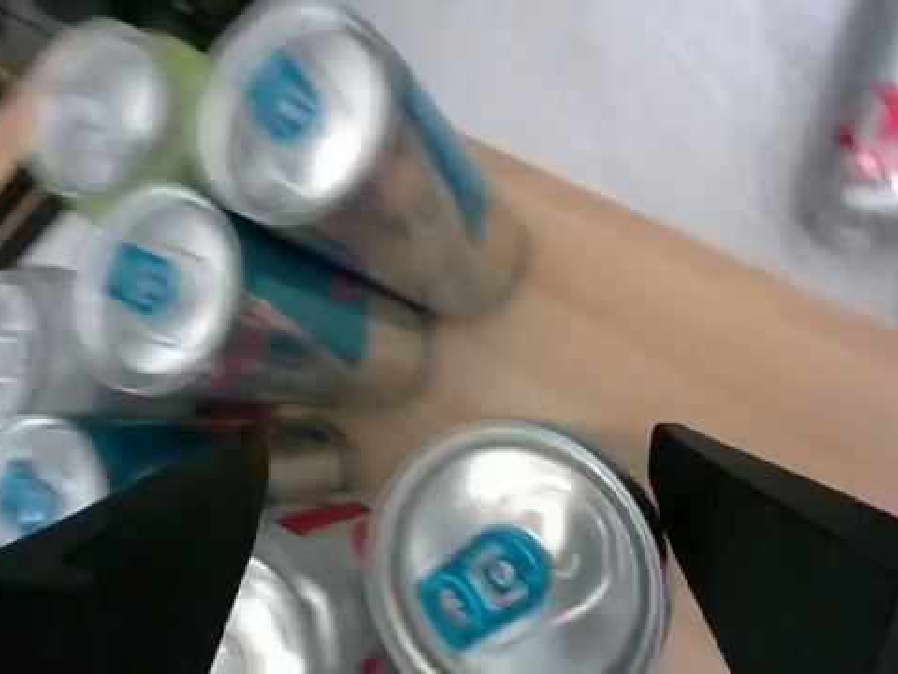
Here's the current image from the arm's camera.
Suppose the image is rotated 180 degrees. Which of the silver can at pixel (517, 553) or the silver-and-red can at pixel (897, 131) would end up nearer the bottom edge?
Answer:
the silver-and-red can
To stop the silver-and-red can at pixel (897, 131) from being pushed sideways into the silver can at pixel (517, 553), which side of the silver-and-red can at pixel (897, 131) should a stopper go on, right or left, as the camera sees it?
Answer:
left
Flicking between left and right images of a stereo camera here, which would appear to jump more: the silver can at pixel (517, 553) or the silver-and-red can at pixel (897, 131)?
Answer:
the silver can
If the silver can at pixel (517, 553) and the silver-and-red can at pixel (897, 131) swapped places, which way would the silver can at pixel (517, 553) have to move across the image, right or left?
Answer:
right
